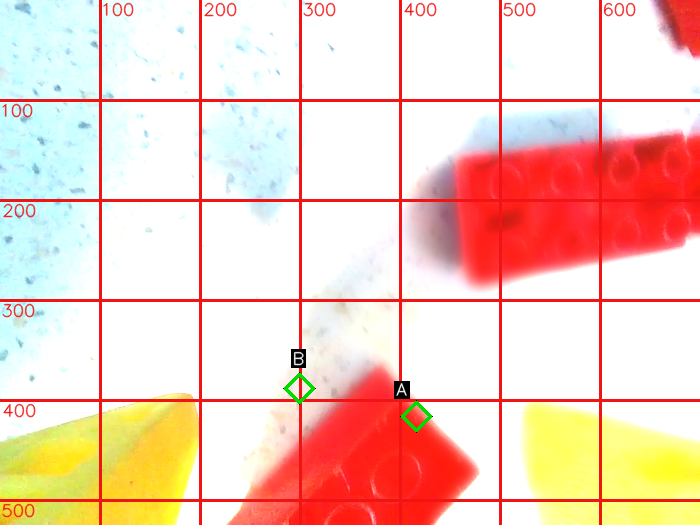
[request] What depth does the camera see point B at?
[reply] 11.5 cm
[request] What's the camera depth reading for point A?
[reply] 10.8 cm
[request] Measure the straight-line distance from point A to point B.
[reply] 3.2 cm
